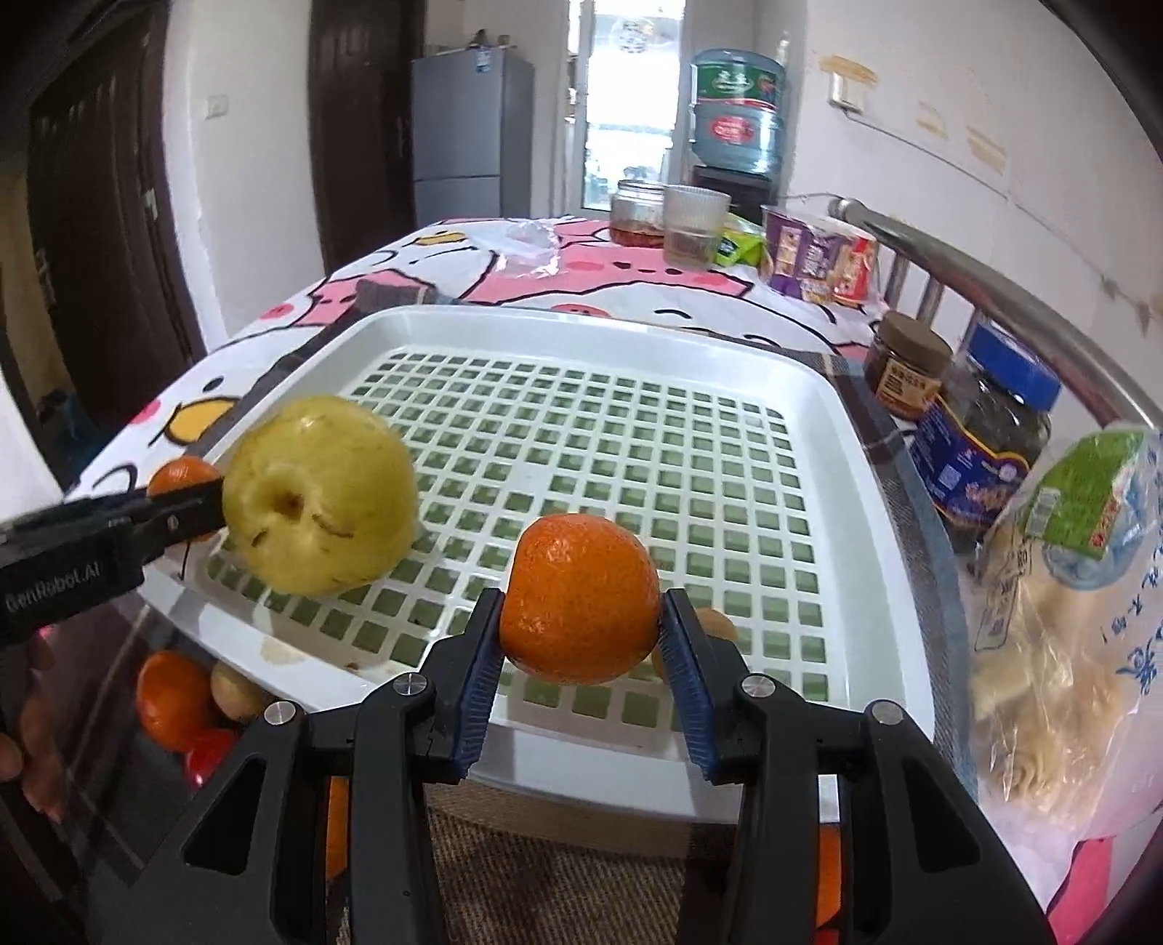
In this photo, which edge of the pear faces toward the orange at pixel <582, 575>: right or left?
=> right
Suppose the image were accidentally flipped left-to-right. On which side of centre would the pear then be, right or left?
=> right
